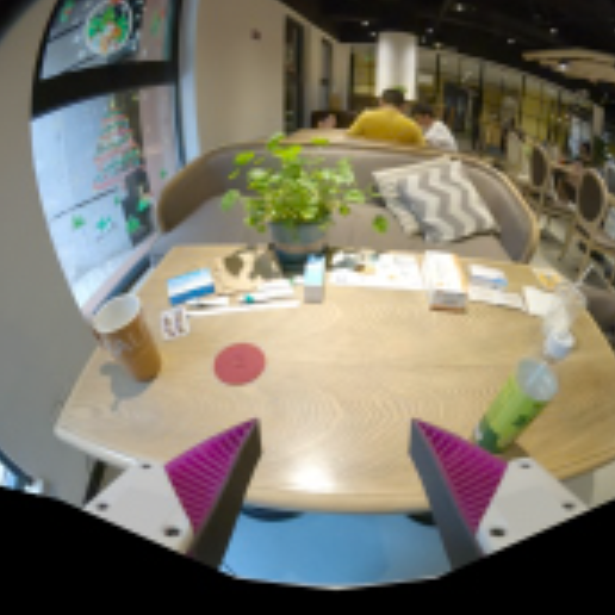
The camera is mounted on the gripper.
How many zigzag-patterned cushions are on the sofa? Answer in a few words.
Just one cushion

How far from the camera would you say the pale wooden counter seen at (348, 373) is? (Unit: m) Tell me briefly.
About 0.49 m from the camera.

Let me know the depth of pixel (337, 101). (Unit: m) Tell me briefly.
Depth: 5.04 m.

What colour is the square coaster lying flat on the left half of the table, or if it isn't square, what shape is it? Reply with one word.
Round

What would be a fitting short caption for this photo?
Robot gripper at a café table

